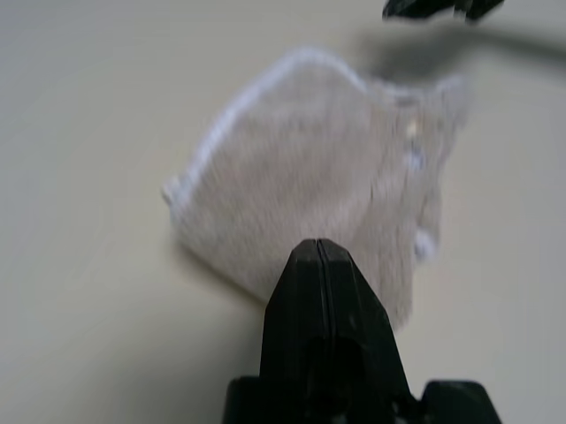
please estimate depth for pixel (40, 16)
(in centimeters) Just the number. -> 36.5
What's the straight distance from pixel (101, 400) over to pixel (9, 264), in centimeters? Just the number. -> 10.0
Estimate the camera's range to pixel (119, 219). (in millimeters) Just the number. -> 213
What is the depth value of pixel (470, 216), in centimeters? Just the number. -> 21.5
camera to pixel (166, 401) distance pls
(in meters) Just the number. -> 0.155
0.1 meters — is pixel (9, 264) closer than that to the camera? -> no
